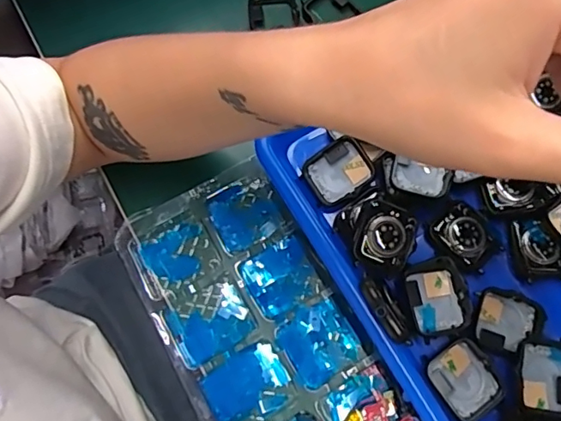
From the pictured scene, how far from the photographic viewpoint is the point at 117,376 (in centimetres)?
47.7

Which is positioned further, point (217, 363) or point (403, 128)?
point (217, 363)

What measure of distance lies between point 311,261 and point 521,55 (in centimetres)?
22.9

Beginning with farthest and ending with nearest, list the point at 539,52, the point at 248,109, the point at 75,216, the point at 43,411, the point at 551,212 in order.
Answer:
the point at 75,216 → the point at 551,212 → the point at 43,411 → the point at 248,109 → the point at 539,52

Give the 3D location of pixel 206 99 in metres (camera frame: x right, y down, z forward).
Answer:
(-0.031, -0.047, 0.220)

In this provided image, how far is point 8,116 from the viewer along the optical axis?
264mm

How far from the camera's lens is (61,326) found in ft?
1.576

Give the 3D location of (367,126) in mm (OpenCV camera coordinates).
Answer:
(27, -26, 158)

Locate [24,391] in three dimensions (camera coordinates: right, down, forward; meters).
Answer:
(-0.128, 0.091, 0.273)

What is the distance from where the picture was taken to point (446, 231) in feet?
1.083

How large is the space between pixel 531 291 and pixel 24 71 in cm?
32.4

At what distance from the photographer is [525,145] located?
0.144 m

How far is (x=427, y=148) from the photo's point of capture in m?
0.155

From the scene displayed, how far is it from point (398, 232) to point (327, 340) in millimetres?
84

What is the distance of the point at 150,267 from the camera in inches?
13.91

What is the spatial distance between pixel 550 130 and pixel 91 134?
0.797ft

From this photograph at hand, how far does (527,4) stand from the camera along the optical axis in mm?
129

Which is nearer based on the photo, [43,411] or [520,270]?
[43,411]

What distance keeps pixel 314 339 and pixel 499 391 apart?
0.379ft

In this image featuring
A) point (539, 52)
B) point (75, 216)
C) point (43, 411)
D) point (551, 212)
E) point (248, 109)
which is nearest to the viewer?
point (539, 52)

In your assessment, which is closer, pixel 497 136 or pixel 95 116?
pixel 497 136

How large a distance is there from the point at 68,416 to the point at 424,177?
0.247 meters

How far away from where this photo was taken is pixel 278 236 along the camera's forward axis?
0.351 metres
